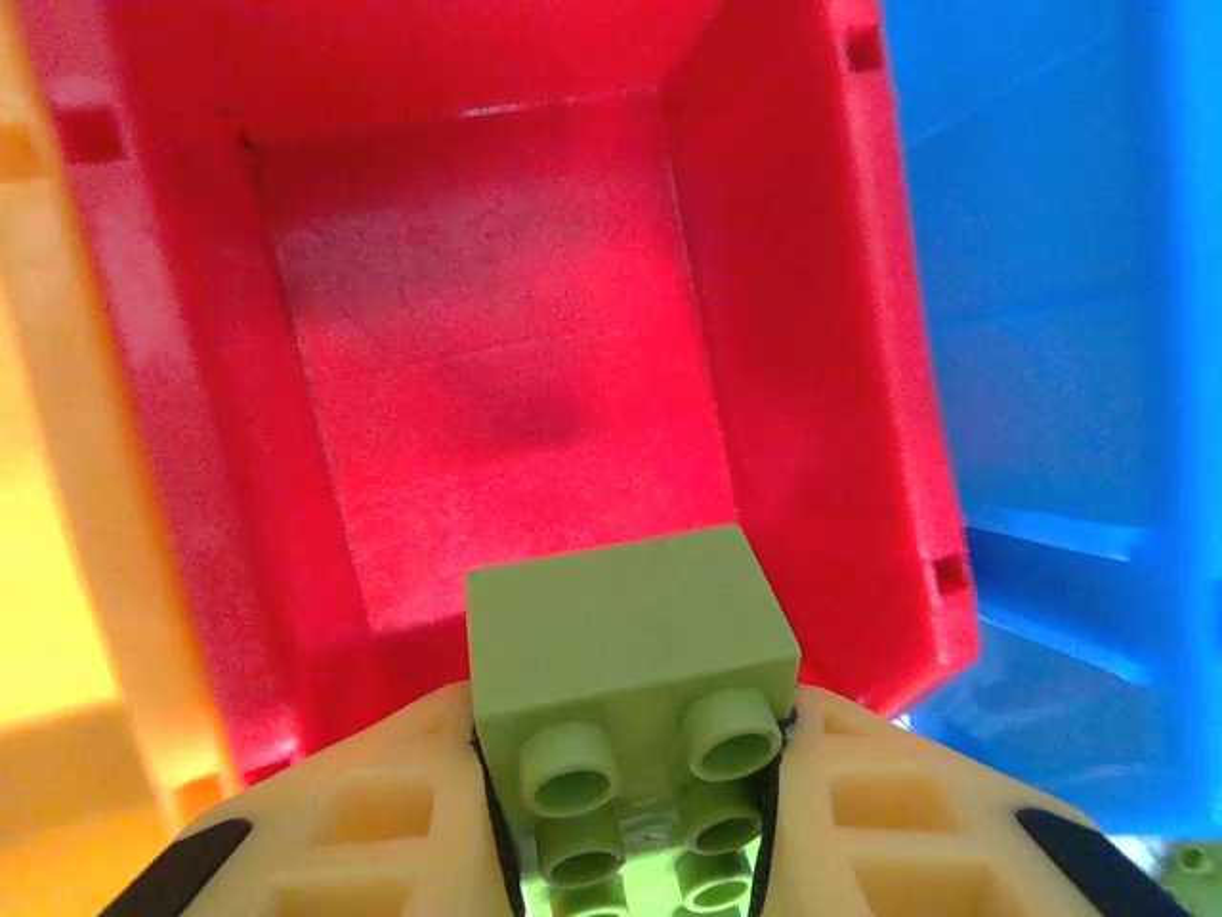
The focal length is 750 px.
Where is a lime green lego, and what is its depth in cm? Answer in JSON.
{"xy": [634, 667], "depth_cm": 7.1}
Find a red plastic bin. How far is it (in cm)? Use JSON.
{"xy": [482, 281], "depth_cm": 17.9}
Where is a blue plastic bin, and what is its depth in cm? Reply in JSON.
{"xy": [1062, 119], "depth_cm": 11.4}
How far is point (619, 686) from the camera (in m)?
0.069
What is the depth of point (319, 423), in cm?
17.2
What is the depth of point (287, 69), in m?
0.136
